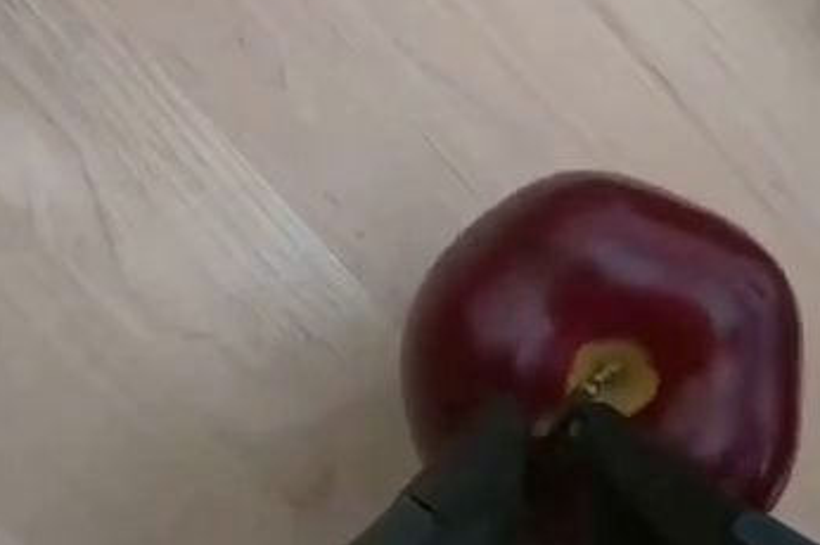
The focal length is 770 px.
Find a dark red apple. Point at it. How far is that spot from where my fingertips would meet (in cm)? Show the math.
Where the fingertips would meet: pixel (560, 428), depth: about 10.9 cm
Dark red apple: pixel (598, 283), depth: about 12.0 cm
Ahead = object depth - fingertip depth = 12.0 - 10.9 = 1.1 cm
Right of the fingertips: about 0.7 cm
Down from the fingertips: about -2.1 cm
Straight-line distance = sqrt(ahead^2 + right^2 + down^2) = sqrt(1.1^2 + 0.7^2 + (-2.1)^2) = 2.5 cm
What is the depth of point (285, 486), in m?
0.178
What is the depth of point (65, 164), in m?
0.175
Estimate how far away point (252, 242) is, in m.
0.182
